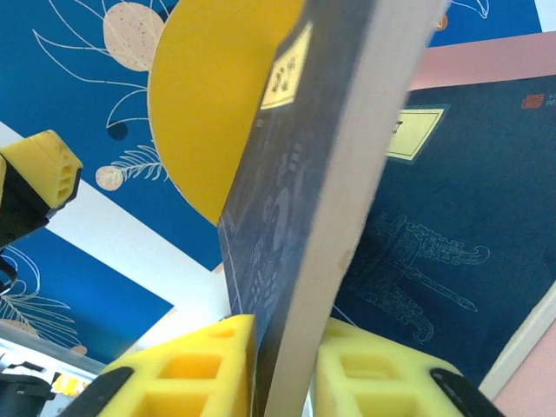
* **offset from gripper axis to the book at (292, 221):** Right: 2 millimetres, up: 35 millimetres
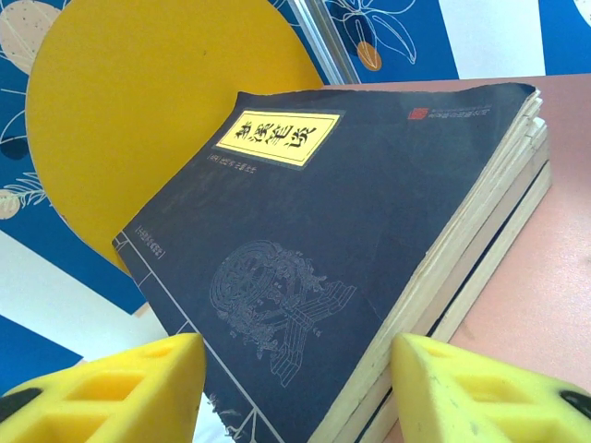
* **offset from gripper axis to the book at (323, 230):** Right: 9 millimetres, up: 11 millimetres
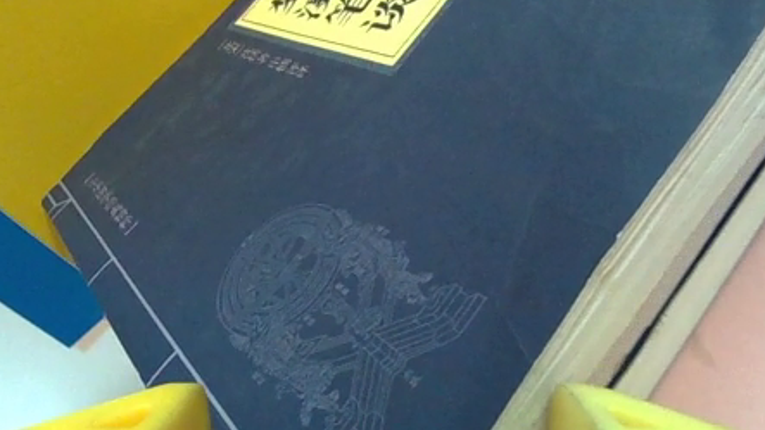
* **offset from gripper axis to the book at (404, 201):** Right: 5 millimetres, up: 7 millimetres
